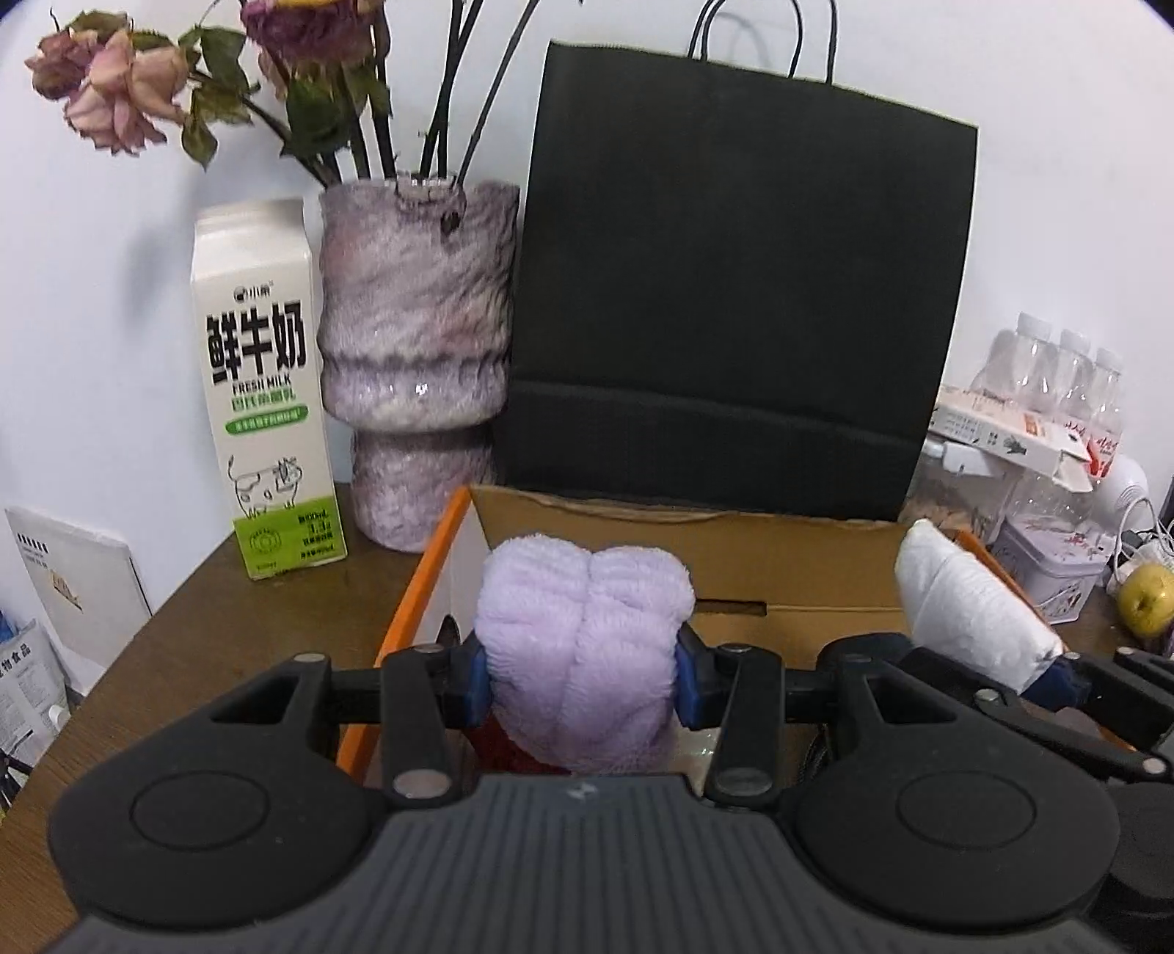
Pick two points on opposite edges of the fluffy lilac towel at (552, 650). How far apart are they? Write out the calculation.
Real size ~ 4.4 cm
Edges: (480, 639), (675, 669)
Apparent size = sqrt((675 - 480)**2 + (669 - 639)**2) = 197 px
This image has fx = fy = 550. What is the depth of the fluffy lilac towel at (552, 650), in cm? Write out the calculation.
Distance from the camera = focal length * real size / apparent size = 550 * 4.4 / 197 = 12.3 cm
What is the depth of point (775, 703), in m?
0.081
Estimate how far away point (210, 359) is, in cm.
24.7
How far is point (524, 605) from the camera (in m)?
0.122
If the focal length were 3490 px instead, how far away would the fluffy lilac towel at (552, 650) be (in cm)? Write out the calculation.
Distance from the camera = focal length * real size / apparent size = 3490 * 4.4 / 197 = 77.9 cm
